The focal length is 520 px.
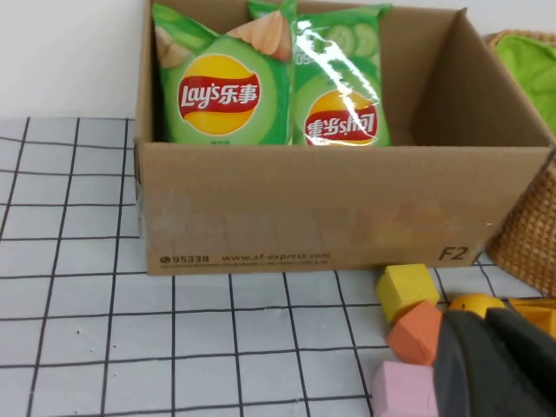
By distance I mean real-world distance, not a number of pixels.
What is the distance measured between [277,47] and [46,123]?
29.7 cm

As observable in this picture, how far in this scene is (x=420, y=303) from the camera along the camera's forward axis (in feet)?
1.45

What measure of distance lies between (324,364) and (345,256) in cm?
10.2

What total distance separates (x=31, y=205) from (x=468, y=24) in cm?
45.3

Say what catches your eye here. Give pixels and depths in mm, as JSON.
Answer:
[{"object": "cardboard box", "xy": [329, 217], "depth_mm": 428}]

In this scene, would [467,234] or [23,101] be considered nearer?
[467,234]

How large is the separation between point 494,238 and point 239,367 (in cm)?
27.9

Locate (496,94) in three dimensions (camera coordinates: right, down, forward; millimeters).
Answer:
(192, -107, 460)

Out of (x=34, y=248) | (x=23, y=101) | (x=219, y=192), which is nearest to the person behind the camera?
(x=219, y=192)

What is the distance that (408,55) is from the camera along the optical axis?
55.0 centimetres

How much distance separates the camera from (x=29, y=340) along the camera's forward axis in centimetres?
41.0

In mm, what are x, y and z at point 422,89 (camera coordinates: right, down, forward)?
(162, -140, 581)

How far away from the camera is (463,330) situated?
99 mm

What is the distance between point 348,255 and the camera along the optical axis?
480 mm

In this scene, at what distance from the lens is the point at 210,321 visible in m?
0.44

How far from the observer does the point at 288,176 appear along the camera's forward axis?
38.1 centimetres

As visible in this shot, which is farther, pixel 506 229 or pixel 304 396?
pixel 506 229

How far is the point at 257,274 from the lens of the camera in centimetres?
48.3
